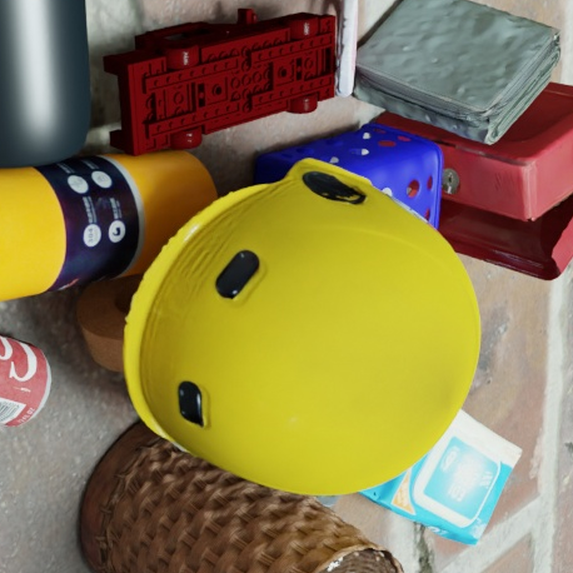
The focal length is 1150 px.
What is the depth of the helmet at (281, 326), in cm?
70.0
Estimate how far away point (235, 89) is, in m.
0.702
